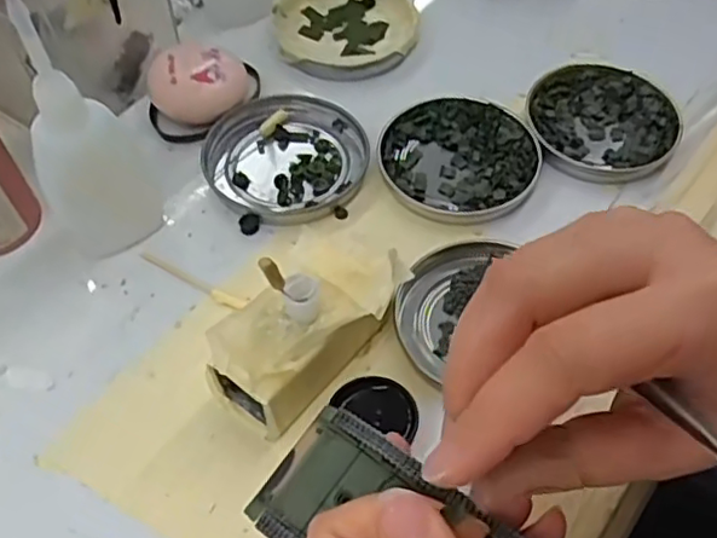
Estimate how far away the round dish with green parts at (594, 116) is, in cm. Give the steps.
Edges: (528, 123), (681, 123)
Actual size ≈ 7.9 cm
Apparent size = 681 - 528 = 153 px
Focal length ≈ 720 px
Distance = focal length · actual size / apparent size = 720 · 7.9 / 153 = 37.2 cm
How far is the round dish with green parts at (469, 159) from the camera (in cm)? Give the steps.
Edges: (378, 159), (542, 159)
Actual size ≈ 8.1 cm
Apparent size = 542 - 378 = 164 px
Distance = focal length · actual size / apparent size = 720 · 8.1 / 164 = 35.6 cm
